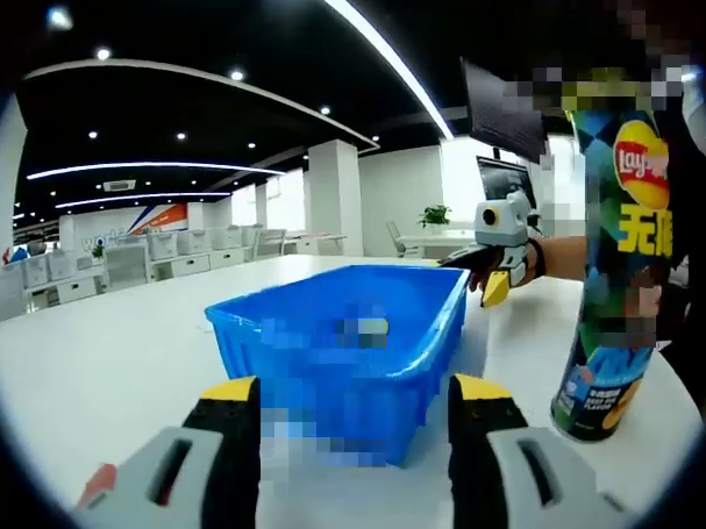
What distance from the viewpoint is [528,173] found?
91.9cm

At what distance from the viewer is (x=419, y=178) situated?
4.554 m

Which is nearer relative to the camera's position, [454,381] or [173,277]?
[454,381]

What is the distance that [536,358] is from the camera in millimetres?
178

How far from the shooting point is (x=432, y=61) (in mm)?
2073

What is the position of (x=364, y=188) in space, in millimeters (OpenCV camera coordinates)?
(247, -1616, 5077)

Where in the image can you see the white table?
(104, 363)

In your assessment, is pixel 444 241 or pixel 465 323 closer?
pixel 465 323

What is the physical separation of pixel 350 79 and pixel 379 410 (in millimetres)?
3541

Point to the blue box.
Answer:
(344, 350)

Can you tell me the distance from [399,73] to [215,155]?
413.0 cm

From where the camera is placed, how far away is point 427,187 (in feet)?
14.793

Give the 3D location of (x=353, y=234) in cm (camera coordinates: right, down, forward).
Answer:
(0.0, -55.2, 446.5)

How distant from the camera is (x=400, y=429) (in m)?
0.094

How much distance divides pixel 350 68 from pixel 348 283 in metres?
3.160

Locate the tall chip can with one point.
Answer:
(618, 285)

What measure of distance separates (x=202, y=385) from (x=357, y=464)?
15.6cm

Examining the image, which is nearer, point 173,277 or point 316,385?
point 316,385

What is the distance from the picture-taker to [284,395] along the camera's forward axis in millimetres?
129

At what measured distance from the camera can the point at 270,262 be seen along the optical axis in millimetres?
1043
